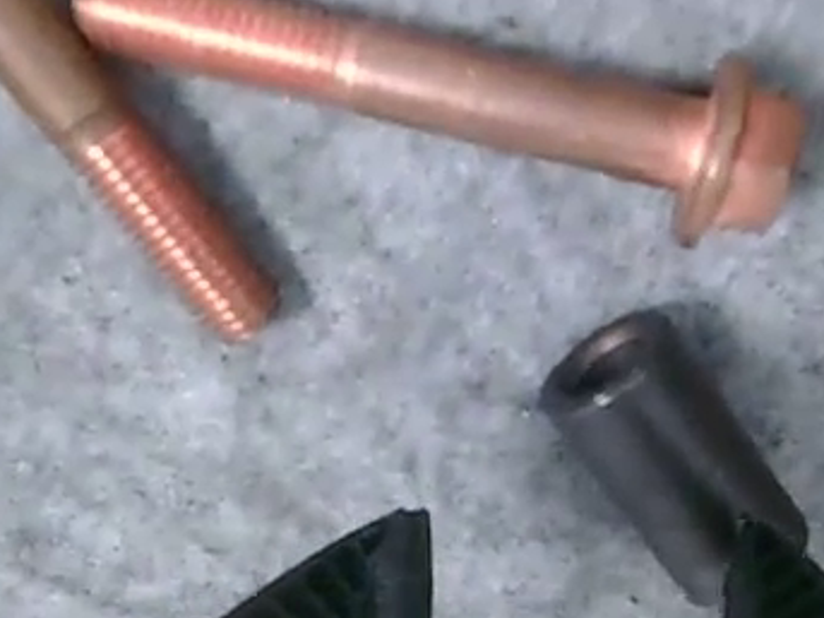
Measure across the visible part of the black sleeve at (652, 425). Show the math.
Actual size ≈ 2.9 cm
Edges: (586, 340), (736, 531)
Size in pixels = √((736 − 586)² + (531 − 340)²) = 243 px
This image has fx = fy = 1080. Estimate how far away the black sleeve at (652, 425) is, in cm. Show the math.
Distance from the camera = focal length × actual size ÷ size in pixels = 1080 × 2.9 ÷ 243 = 12.9 cm
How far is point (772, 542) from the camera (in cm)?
12.4
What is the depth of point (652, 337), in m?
0.123
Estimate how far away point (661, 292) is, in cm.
13.2
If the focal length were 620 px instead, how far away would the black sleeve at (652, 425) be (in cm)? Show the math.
Distance from the camera = focal length × actual size ÷ size in pixels = 620 × 2.9 ÷ 243 = 7.4 cm
